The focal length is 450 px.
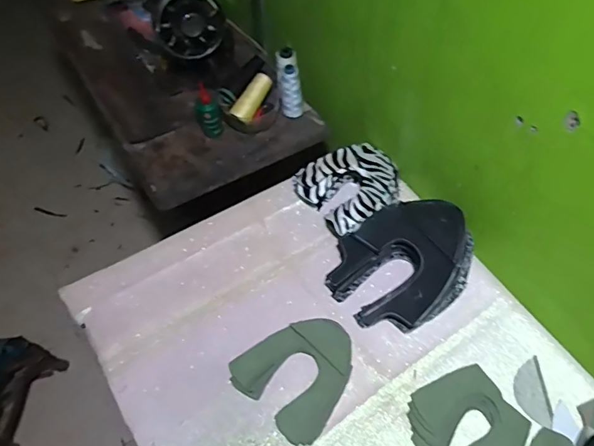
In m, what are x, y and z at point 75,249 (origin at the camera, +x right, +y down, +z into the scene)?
(-0.815, 0.103, 1.816)

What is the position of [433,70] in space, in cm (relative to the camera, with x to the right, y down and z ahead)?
(22.0, -24.3, 69.6)

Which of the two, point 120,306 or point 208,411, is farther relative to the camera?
point 120,306

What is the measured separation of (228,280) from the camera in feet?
2.582

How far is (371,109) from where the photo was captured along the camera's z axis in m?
0.902

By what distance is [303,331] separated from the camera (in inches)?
27.66

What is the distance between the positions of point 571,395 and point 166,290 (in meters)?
0.670

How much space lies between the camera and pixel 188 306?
2.520 feet

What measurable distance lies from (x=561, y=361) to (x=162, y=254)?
688mm

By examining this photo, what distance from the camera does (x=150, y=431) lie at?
64.2 cm

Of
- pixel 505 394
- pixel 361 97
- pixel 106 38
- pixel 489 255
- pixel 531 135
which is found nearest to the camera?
pixel 531 135

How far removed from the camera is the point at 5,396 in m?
1.373

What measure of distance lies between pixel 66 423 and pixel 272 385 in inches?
41.78

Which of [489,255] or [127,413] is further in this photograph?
[489,255]

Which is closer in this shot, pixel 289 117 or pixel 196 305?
pixel 196 305

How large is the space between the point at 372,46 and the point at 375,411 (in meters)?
0.626

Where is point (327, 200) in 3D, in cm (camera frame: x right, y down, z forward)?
(6.3, -4.3, 86.4)

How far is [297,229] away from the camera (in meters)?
0.827

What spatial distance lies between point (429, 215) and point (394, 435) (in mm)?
350

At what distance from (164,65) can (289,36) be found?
29.4cm

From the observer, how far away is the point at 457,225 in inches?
26.90

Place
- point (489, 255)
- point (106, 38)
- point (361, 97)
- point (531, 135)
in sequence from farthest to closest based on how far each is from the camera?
point (106, 38)
point (361, 97)
point (489, 255)
point (531, 135)

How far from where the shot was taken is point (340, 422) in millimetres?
632
